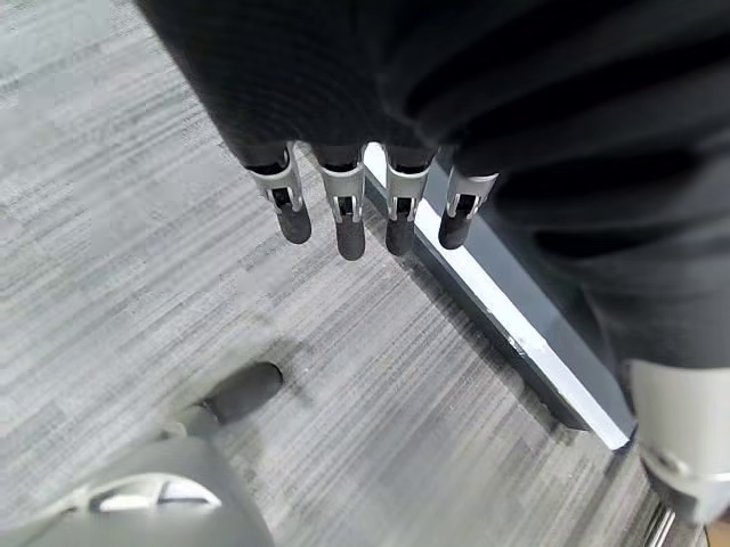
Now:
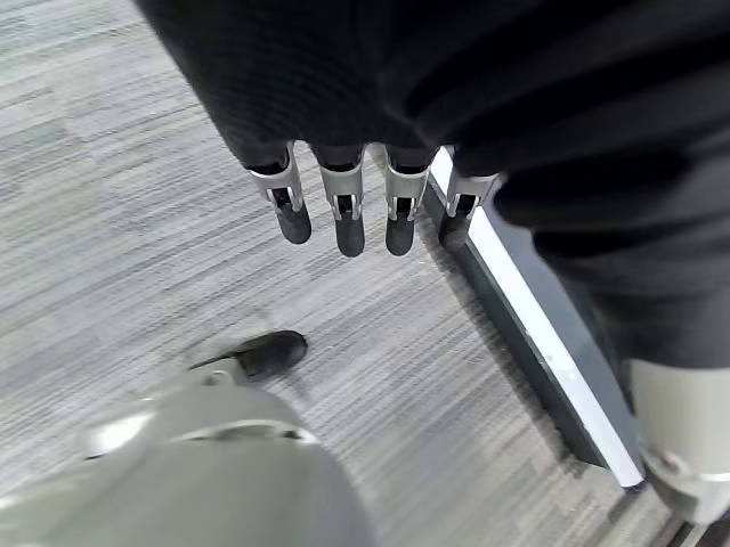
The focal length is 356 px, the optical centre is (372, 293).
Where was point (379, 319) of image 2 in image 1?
[351, 331]
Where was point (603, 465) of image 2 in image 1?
[590, 430]
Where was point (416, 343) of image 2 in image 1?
[392, 348]
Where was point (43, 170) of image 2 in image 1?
out of view
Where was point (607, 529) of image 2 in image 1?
[606, 485]
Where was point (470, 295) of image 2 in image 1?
[437, 289]
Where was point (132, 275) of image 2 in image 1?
[84, 338]
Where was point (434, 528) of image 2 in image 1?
[441, 524]
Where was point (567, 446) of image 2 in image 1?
[555, 417]
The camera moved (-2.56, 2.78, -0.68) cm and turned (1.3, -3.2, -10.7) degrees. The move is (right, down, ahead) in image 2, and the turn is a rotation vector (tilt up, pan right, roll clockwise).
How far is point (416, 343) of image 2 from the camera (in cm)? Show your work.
Same point in image 1: (392, 348)
Lens distortion: small
With the camera's turn undone = (392, 348) rotated by (-1.3, 3.2, 10.7) degrees = (401, 361)
Disparity in y = 361 - 343 = 18 px
Pixels from centre = 361 - 293 = 68 px
Depth = (focal length * move down - pixels from centre * move ahead) / disparity = (356 * 2.78 - 68 * (-0.68)) / 18 = (989.68 - (-46.24)) / 18 = 1035.92 / 18 = 57.6 cm
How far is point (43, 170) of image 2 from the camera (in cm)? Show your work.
Same point in image 1: out of view, so can't triangulate
Estimated depth ≈ 49.4 cm
